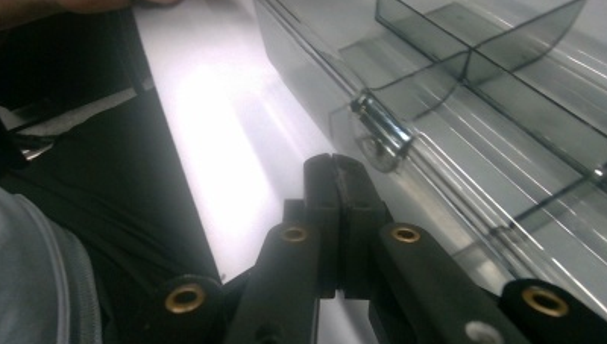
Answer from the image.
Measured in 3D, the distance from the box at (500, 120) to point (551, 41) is 57 mm.
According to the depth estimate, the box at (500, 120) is 132 mm from the camera.
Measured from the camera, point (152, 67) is 186 mm away.
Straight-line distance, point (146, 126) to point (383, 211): 265 mm.
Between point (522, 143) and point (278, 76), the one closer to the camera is point (522, 143).
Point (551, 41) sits 152 mm from the camera.
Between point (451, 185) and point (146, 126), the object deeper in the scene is point (146, 126).
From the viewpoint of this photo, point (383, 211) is 77 mm away.
